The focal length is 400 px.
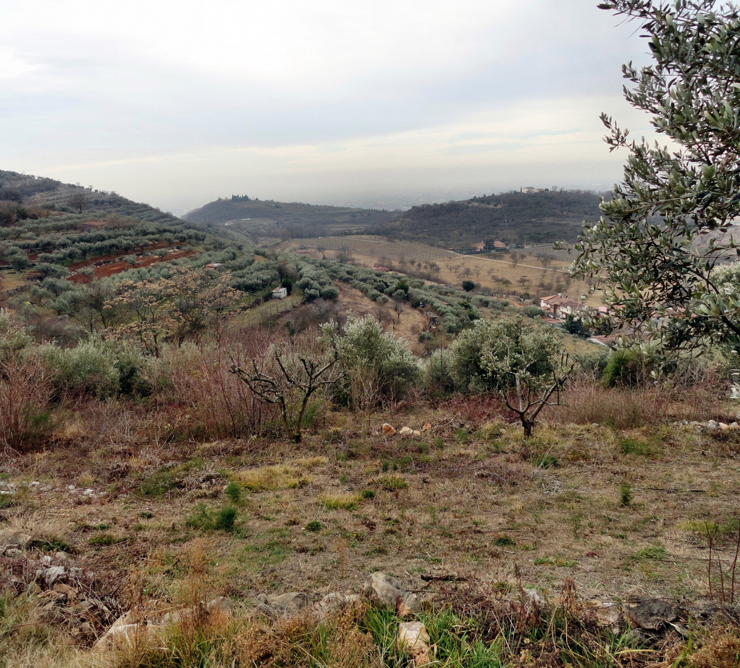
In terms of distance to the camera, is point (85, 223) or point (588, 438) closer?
point (588, 438)

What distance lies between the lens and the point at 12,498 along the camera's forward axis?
18.7 ft

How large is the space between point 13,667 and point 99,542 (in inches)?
91.8

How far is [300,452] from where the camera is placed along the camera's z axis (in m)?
8.32

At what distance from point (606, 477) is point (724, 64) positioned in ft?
19.6

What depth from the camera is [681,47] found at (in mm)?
3143

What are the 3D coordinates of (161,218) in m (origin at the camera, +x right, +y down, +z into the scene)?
(-36.70, -20.42, 70.69)

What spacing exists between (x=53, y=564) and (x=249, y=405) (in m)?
5.59

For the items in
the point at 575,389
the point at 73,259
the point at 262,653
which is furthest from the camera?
the point at 73,259

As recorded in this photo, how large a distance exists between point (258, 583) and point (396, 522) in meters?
2.05

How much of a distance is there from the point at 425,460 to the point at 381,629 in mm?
5052

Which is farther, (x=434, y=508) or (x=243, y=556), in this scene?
(x=434, y=508)

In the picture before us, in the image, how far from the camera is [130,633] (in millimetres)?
2699

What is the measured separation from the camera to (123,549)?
451 cm

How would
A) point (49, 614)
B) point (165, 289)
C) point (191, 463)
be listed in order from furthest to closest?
point (165, 289) → point (191, 463) → point (49, 614)

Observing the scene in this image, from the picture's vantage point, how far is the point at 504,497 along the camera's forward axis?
6090 millimetres

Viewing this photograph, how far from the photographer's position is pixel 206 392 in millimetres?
9547

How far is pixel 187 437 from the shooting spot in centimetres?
910

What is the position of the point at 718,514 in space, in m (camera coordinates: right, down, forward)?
(4.51, 2.33, 5.20)

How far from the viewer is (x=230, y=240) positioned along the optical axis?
60.5 m

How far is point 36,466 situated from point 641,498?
396 inches

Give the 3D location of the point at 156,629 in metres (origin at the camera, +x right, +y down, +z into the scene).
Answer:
(-1.48, 2.04, 2.77)

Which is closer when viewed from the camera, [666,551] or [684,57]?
[684,57]
